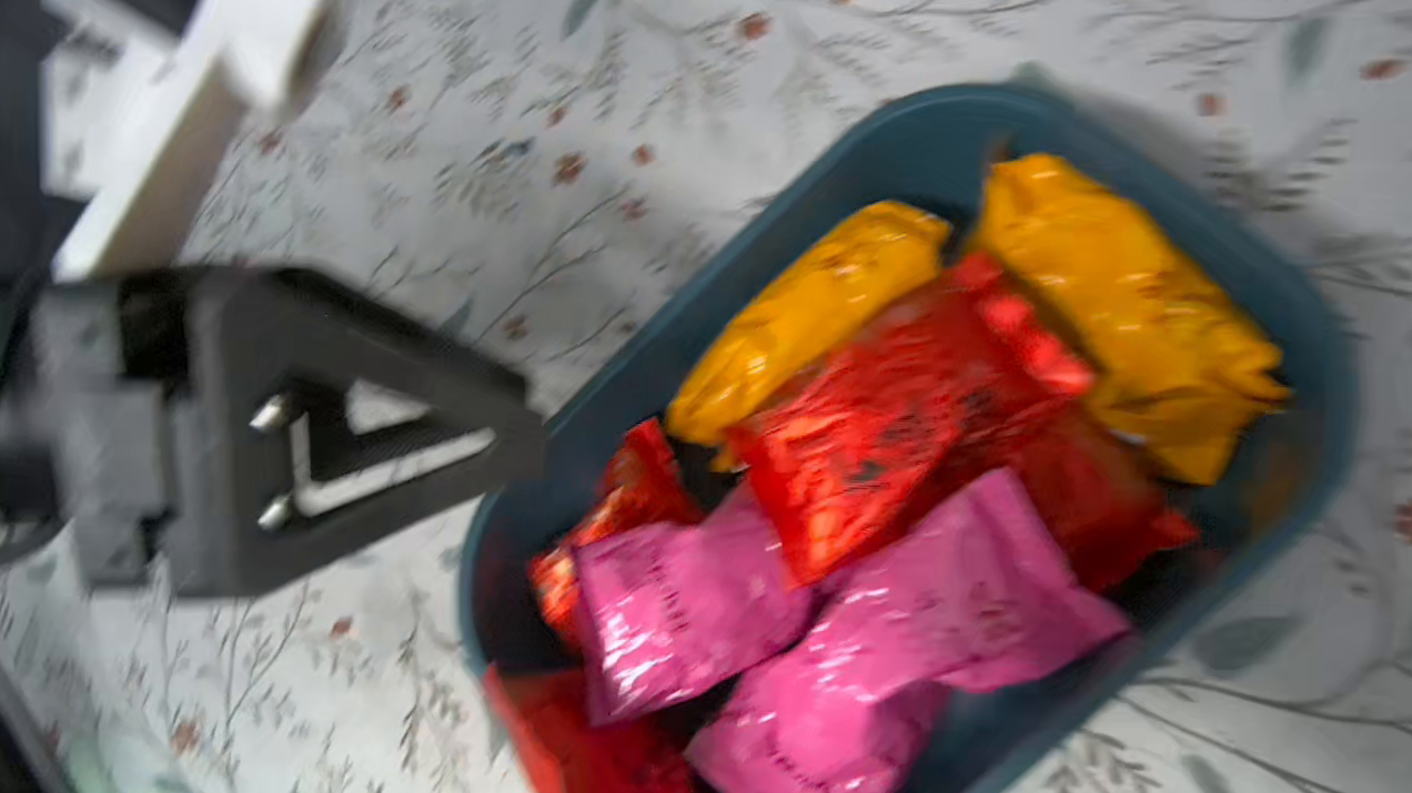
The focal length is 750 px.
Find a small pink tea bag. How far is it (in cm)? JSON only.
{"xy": [959, 610], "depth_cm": 20.6}
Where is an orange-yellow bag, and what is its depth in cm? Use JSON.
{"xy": [1181, 352], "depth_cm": 20.5}
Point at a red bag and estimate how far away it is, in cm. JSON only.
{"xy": [612, 781], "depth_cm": 21.5}
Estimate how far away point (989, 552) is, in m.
0.208
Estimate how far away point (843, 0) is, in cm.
33.4
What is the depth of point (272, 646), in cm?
35.2
